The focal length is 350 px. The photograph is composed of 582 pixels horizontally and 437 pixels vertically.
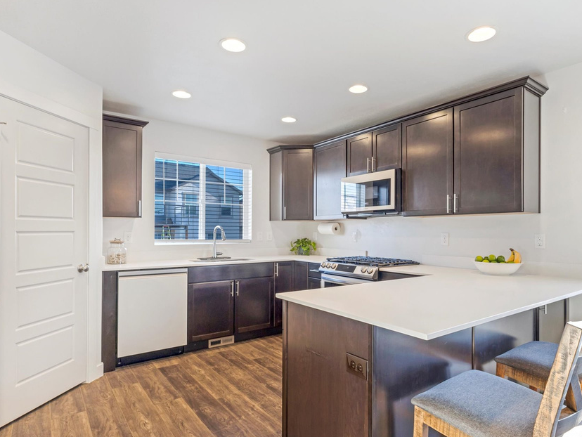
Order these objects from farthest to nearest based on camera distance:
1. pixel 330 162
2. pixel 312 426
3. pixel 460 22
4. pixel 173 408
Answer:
pixel 330 162, pixel 173 408, pixel 460 22, pixel 312 426

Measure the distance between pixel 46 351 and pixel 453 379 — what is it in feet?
9.00

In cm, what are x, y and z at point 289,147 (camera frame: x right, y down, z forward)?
(0, -90, 461)

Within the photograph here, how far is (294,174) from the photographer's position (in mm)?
4601

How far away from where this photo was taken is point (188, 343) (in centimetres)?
361

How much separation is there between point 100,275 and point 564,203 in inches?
147

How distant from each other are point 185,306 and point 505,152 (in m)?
3.15

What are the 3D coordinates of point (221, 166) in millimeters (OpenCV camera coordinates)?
(-871, -654, 4574)

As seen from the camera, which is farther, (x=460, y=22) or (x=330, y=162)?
(x=330, y=162)

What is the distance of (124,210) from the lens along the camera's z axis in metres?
3.57

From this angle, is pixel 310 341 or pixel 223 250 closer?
pixel 310 341

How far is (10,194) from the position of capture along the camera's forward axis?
243 cm

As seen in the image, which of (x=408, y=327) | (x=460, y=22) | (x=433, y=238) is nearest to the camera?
(x=408, y=327)

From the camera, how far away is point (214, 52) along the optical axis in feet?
8.18

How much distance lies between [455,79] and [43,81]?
3.06 meters

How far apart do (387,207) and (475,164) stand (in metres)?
0.89

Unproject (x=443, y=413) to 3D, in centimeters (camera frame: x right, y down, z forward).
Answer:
(54, 69, 120)

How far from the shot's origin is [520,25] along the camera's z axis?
204 centimetres

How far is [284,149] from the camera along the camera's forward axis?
15.2ft

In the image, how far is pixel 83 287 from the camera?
117 inches

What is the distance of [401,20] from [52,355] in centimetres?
327

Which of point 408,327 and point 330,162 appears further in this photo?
point 330,162

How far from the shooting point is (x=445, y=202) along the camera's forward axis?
9.74ft
